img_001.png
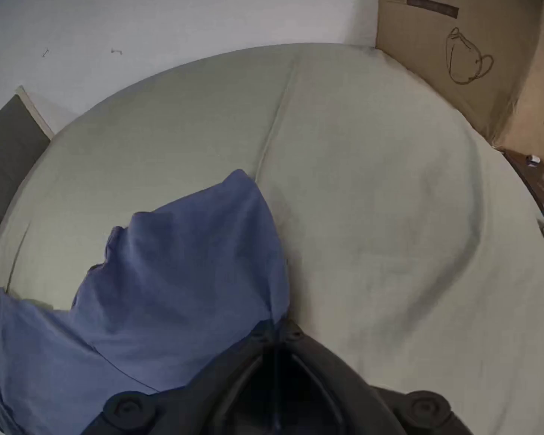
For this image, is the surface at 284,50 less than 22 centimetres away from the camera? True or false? False
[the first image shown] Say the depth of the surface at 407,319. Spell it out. Twelve centimetres
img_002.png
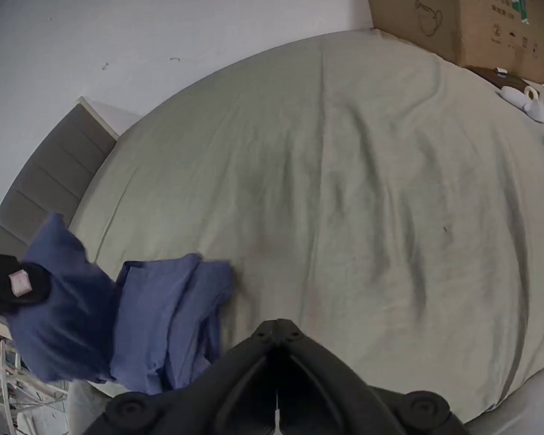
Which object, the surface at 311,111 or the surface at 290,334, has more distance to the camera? The surface at 311,111
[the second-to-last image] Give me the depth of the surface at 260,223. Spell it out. Sixteen centimetres
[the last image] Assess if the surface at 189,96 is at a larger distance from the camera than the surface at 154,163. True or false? True
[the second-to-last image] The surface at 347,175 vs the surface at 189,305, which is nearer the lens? The surface at 189,305
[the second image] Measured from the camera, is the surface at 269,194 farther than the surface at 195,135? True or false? False
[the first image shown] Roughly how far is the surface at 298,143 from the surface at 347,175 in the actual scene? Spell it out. Seven centimetres
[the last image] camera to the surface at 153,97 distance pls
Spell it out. Ninety centimetres
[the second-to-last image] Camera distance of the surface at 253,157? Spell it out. Twenty-two centimetres
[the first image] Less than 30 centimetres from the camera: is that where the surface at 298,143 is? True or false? True
